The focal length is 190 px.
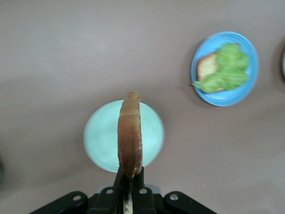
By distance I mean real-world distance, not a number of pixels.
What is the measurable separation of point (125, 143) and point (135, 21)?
394mm

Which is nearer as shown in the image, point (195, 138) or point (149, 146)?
point (149, 146)

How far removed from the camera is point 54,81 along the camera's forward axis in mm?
439

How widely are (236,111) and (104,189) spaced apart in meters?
0.54

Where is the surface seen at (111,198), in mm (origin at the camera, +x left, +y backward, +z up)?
(18, -110, -55)

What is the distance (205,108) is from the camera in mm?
539

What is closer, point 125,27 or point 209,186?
point 125,27

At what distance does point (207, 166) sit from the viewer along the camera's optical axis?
58.2 cm

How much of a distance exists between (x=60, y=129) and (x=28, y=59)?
0.18 meters

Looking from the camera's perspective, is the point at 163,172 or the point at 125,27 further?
the point at 163,172

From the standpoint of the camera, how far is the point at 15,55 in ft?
1.35

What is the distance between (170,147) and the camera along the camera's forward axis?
0.54 meters

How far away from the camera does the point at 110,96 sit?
47.5cm

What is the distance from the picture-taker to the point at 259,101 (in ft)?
1.89

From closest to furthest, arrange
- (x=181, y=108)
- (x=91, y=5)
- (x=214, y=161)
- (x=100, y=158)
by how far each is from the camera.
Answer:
(x=91, y=5) → (x=100, y=158) → (x=181, y=108) → (x=214, y=161)

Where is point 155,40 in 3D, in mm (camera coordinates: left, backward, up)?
(-33, -471, 169)

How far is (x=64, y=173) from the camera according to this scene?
490 millimetres

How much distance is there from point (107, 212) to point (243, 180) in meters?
0.67

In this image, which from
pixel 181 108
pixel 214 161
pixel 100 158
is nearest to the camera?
pixel 100 158

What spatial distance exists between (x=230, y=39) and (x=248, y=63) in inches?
3.50

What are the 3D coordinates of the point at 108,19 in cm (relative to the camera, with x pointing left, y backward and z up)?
(8.2, -43.7, 20.8)

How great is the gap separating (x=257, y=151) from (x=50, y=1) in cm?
73.3

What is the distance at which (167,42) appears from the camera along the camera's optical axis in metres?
0.48
